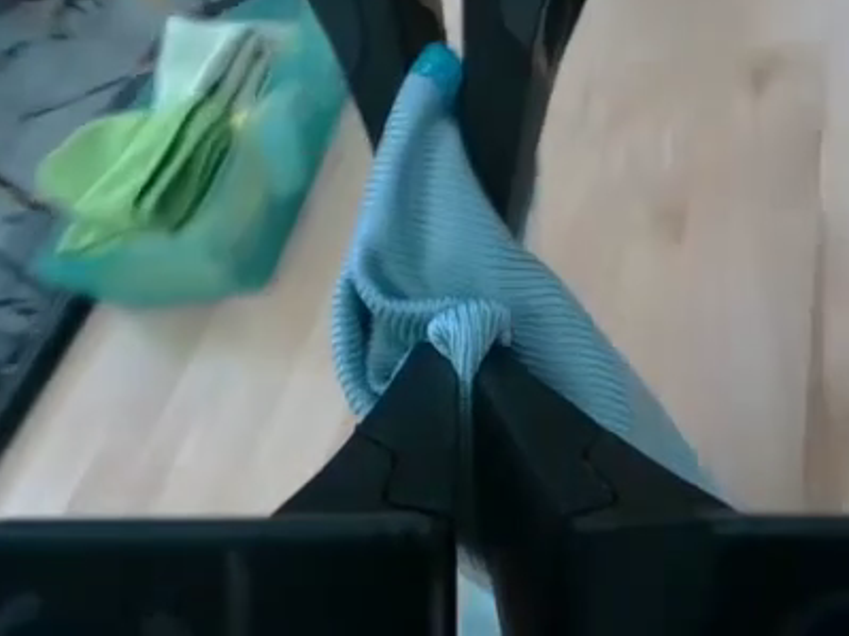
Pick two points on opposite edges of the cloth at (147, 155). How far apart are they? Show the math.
Real size ≈ 20.4 cm
Endpoints: (62, 250), (260, 31)
Size in the image = √((260 - 62)² + (250 - 31)²) = 295 px
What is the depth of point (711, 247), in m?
0.26
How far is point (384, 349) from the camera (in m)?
0.11
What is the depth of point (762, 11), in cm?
31.9
